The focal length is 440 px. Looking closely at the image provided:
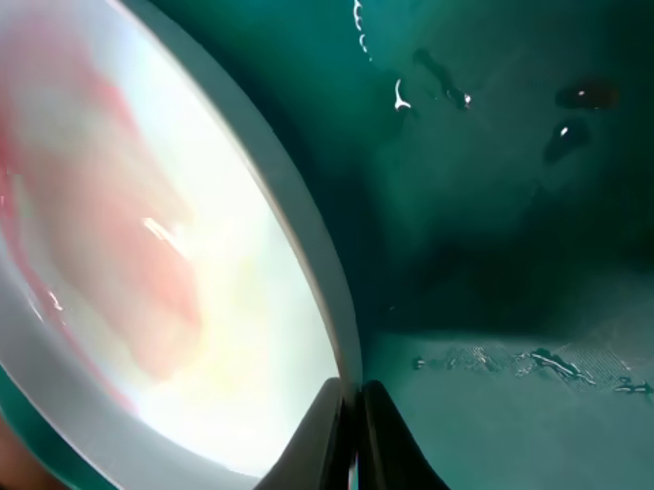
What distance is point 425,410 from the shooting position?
0.389 feet

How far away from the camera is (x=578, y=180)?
78 mm

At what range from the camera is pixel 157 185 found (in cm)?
12.4

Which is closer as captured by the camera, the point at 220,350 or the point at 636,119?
the point at 636,119

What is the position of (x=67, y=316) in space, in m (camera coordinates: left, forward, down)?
(0.098, 0.173, 0.027)

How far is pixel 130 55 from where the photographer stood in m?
0.107

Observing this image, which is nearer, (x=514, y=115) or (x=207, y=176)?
(x=514, y=115)

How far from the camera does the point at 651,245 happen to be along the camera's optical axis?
76 millimetres

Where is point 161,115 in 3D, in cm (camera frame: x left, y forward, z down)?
(4.1, 11.1, -3.2)

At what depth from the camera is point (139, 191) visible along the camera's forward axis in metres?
0.129

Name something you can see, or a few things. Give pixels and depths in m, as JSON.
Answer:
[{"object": "tray", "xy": [574, 204], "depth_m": 0.080}]

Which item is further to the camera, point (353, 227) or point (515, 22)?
point (353, 227)

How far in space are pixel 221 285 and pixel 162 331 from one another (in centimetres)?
3.9

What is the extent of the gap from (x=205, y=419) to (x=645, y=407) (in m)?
0.130

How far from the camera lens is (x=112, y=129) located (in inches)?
4.88

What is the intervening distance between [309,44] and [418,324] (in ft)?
0.226

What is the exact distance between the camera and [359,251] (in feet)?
0.353

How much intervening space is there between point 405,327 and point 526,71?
0.210ft
